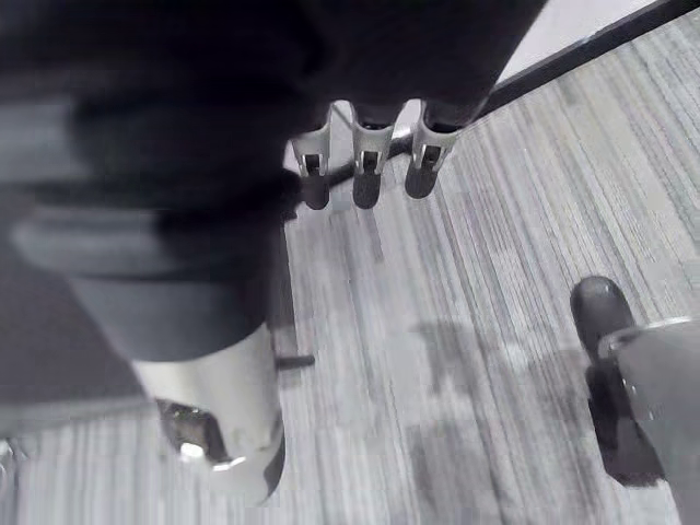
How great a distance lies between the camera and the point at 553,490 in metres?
0.517

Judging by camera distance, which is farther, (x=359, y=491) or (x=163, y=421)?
(x=359, y=491)

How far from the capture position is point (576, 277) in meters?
0.572

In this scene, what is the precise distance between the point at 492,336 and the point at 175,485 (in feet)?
2.994

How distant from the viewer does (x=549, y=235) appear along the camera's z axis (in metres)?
0.609

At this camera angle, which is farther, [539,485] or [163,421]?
[539,485]

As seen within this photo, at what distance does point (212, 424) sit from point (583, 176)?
0.751 m

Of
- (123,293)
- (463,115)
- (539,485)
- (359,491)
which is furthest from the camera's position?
(359,491)

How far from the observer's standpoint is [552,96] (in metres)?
0.634

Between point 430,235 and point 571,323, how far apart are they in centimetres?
30.4

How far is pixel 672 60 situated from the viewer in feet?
1.923

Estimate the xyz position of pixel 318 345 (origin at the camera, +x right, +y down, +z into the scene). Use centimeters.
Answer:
(-5.1, 16.9, 79.4)

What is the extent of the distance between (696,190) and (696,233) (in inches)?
2.88

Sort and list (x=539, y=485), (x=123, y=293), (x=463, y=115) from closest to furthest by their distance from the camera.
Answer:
(x=123, y=293) → (x=463, y=115) → (x=539, y=485)

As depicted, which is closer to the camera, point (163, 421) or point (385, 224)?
point (163, 421)

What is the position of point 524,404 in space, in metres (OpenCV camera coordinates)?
(0.314, 0.220, 0.563)

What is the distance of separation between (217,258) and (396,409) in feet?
2.246

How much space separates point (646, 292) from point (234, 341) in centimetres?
68.6

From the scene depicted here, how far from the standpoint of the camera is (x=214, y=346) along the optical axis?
0.202 feet

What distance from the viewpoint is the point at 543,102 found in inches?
25.21

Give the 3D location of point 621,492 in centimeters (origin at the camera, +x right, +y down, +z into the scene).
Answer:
(41.8, 32.3, 47.9)

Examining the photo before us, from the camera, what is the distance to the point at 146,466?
0.991 meters

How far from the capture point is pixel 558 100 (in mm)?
640
